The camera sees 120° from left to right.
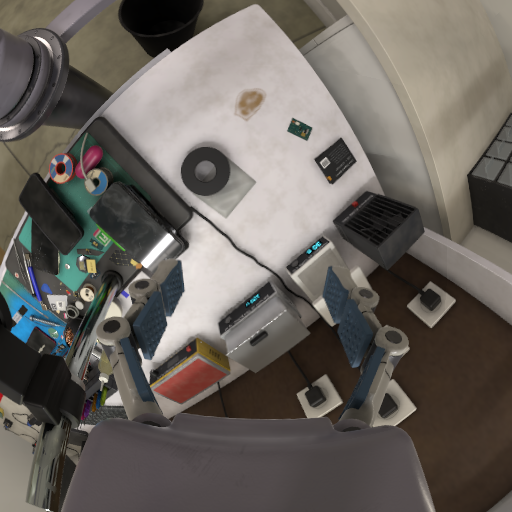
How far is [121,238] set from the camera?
0.354 m

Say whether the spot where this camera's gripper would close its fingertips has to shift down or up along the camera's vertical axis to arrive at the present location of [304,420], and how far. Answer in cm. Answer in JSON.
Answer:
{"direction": "down", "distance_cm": 2.2}

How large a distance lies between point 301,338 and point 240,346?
0.129 m

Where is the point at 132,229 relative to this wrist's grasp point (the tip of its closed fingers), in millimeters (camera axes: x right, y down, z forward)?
(-196, -60, 214)

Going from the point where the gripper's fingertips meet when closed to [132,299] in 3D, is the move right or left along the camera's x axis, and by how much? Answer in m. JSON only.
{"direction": "left", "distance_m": 0.060}

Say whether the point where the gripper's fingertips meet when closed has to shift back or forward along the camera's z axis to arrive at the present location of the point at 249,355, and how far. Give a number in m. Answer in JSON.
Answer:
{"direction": "forward", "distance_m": 0.328}

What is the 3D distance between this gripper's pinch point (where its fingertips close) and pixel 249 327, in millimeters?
352

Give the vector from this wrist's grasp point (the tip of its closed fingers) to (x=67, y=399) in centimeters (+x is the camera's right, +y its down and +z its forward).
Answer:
(-19.4, 13.1, 2.8)

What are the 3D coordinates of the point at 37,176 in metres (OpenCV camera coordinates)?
(-0.369, -0.134, 0.278)

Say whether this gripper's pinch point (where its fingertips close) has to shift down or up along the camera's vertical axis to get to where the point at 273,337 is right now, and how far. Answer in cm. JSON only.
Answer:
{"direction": "down", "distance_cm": 14.3}

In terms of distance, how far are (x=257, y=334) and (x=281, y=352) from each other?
3.35 inches

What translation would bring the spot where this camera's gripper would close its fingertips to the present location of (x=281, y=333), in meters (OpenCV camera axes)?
(0.051, 0.135, 0.323)

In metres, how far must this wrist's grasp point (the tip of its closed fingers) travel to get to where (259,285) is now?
0.398

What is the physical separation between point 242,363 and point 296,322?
0.143m

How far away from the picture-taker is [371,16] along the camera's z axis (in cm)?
21.8

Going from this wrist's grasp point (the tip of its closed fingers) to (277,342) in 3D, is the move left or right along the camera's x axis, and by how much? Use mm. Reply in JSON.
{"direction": "right", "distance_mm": 44}

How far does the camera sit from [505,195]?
30.7 cm

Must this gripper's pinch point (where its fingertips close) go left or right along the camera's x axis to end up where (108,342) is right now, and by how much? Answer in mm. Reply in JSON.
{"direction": "left", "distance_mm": 55}

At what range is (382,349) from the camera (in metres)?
0.081

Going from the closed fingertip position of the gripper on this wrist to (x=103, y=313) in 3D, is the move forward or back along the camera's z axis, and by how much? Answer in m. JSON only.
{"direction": "forward", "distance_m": 0.185}
